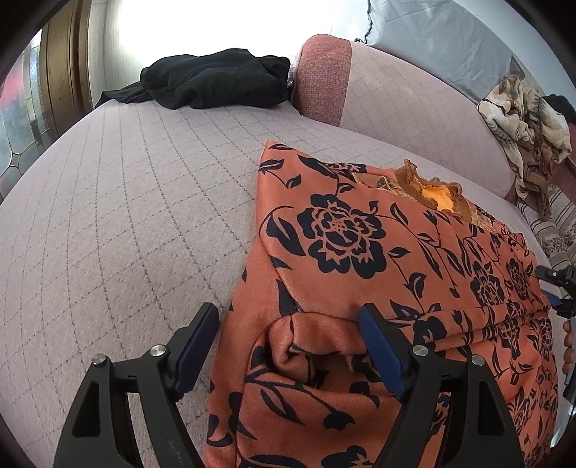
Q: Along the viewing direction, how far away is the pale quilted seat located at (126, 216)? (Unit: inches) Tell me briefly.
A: Roughly 5.9 inches.
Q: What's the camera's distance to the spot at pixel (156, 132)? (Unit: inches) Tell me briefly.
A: Somewhere near 9.6 inches.
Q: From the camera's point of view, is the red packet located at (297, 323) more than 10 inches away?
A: No red packet in view, so I can't say.
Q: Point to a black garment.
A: (216, 79)
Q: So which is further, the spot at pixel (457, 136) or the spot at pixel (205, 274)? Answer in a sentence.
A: The spot at pixel (457, 136) sits farther back.
